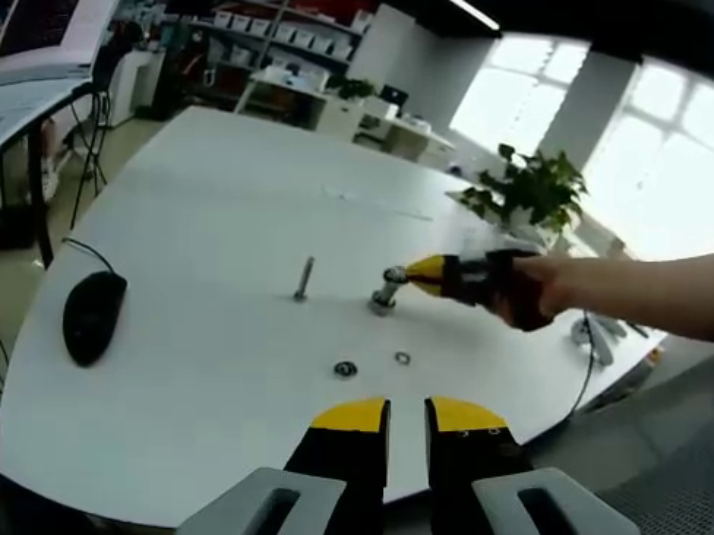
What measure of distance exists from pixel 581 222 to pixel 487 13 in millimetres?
3550

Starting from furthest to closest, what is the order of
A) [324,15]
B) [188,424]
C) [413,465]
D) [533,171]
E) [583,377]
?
[324,15] → [533,171] → [583,377] → [413,465] → [188,424]

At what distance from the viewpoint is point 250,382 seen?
26.4cm

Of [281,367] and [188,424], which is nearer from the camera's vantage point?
[188,424]

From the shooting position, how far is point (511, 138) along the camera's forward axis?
304.7 centimetres

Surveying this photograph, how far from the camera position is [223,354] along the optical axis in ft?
0.903

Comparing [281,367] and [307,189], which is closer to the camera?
[281,367]

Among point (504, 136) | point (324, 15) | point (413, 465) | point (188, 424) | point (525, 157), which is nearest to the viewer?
point (188, 424)

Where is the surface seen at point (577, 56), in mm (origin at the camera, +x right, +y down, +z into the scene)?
(2314, -2363, 2155)

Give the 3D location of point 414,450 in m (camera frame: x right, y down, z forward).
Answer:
(0.050, 0.177, 0.257)

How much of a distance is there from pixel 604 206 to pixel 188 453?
9.865ft

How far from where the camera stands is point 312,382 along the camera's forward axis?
11.39 inches

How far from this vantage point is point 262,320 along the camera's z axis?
1.083 ft

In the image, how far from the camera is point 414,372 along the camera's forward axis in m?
0.345

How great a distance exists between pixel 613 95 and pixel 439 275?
3053 millimetres

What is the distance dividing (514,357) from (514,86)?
3.918m

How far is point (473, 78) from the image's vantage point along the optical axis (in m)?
3.725

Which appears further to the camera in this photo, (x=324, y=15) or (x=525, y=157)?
(x=324, y=15)

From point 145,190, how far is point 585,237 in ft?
9.687

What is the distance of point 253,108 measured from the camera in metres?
4.291

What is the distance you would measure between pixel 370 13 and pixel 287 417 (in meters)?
6.030

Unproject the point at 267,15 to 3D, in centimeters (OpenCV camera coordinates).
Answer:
(-172.7, -420.5, 380.6)

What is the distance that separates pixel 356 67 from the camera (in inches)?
186.33
